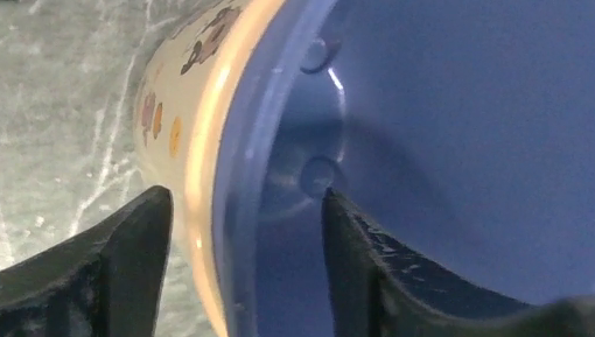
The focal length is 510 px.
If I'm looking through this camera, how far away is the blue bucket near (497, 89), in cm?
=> 30.9 cm
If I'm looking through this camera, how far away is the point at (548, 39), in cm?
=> 26.8 cm
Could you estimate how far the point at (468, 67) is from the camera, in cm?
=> 31.8 cm
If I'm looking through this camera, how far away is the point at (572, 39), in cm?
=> 26.0 cm
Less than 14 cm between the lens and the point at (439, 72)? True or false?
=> false
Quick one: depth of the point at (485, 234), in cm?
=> 33.2 cm
